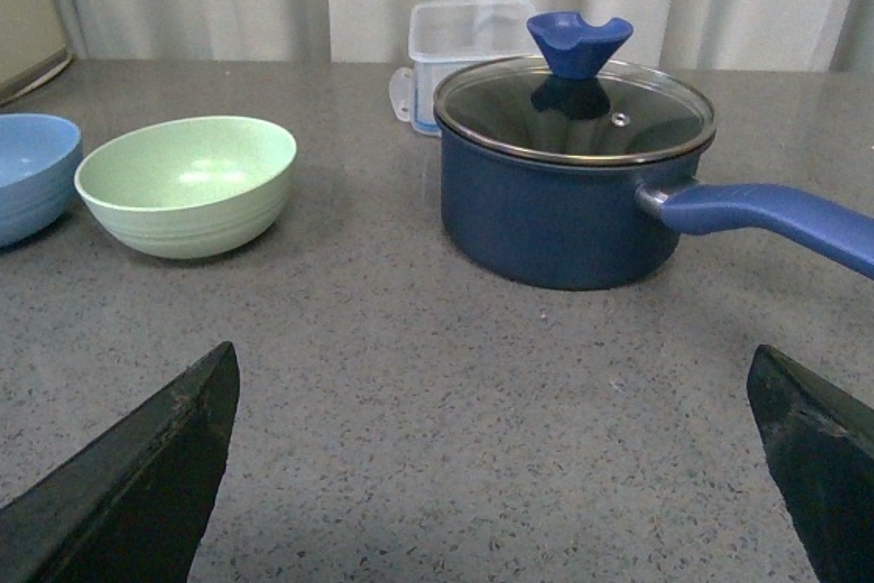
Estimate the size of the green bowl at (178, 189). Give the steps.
Physical size ≈ 12.3 cm
Opposite edges: (77, 187), (288, 187)
Size in pixels = 288 - 77 = 211 px
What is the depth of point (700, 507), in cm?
23.9
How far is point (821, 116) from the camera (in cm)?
59.7
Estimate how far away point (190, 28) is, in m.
0.75
